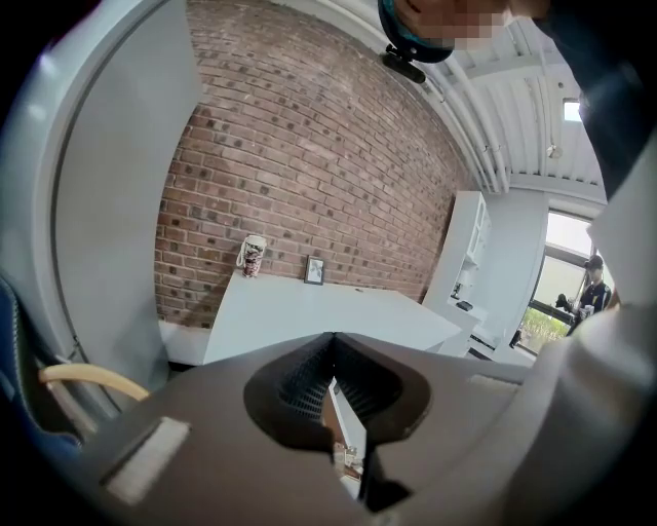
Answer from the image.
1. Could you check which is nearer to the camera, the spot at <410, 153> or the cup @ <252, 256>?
The cup @ <252, 256>
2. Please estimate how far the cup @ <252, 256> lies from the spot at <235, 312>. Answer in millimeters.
268 millimeters
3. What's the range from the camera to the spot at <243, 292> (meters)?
0.512 meters
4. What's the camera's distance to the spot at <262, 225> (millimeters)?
683 millimeters
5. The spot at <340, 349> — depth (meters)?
0.097 meters
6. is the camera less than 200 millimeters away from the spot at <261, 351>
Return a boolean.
True
